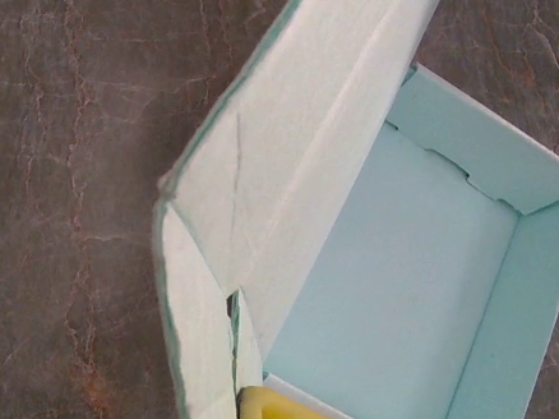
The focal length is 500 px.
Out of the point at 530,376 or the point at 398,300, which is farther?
the point at 398,300

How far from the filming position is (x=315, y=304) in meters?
0.223

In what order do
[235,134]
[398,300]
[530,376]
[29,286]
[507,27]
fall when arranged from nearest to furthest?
[235,134], [29,286], [530,376], [398,300], [507,27]

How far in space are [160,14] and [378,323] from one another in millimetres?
177

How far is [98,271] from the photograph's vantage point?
20.1 cm

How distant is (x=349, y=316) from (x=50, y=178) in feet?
0.469

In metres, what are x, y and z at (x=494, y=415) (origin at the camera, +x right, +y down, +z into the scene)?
(0.089, 0.086, 0.212)

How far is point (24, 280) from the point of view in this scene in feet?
0.626

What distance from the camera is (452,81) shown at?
0.288m

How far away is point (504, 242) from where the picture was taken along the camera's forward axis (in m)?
0.266

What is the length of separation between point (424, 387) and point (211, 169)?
20.5cm

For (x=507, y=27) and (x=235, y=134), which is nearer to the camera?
(x=235, y=134)

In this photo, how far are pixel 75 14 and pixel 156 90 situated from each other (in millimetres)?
50

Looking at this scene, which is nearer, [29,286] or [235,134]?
[235,134]

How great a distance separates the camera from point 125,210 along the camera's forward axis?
211mm

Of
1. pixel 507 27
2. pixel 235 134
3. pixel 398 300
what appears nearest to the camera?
pixel 235 134

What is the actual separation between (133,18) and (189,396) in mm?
218

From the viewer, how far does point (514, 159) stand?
0.246m

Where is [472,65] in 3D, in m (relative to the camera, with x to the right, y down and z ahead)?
(0.107, -0.080, 0.296)

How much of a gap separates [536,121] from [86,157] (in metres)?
0.248

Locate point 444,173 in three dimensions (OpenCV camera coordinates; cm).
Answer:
(8.3, -1.8, 26.4)

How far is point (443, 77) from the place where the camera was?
28.7 centimetres

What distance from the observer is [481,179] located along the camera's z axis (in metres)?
0.265
